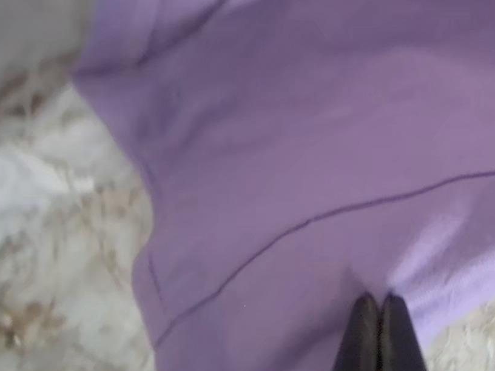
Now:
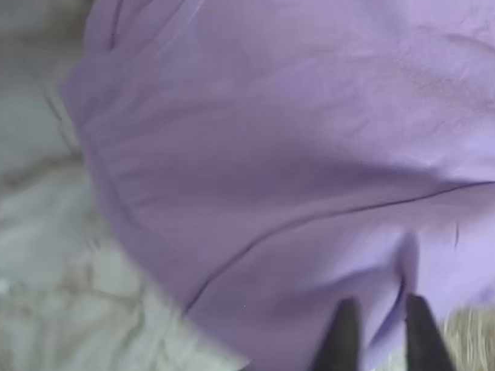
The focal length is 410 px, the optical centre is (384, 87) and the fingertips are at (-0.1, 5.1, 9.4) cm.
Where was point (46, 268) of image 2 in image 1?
[130, 164]
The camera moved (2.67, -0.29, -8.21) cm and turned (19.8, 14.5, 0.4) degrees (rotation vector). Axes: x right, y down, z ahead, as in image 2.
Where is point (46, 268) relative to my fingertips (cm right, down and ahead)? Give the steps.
In image 1: (130, 164)
Lens distortion: small
Without the rotation = (130, 164) rotated by (-19.8, -14.5, -0.4) degrees = (-109, 377)
Disparity in x = -109 − 46 = -155 px
Pixels from centre = -109 − 384 = -493 px
Depth = (focal length × move right − pixels from centre × move ahead) / disparity = (410 × 2.67 − (-493) × (-8.21)) / (-155) = (1094.7 − 4047.53) / (-155) = -2952.83 / (-155) = 19.1 cm
Right of the camera ≈ -15.8 cm
Down from the camera ≈ 7.8 cm
Offset = (right, down, depth) − fingertips = (-15.8, 7.8, 19.1) − (-0.1, 5.1, 9.4) = (-15.7, 2.7, 9.7) cm
Between the fingers? no
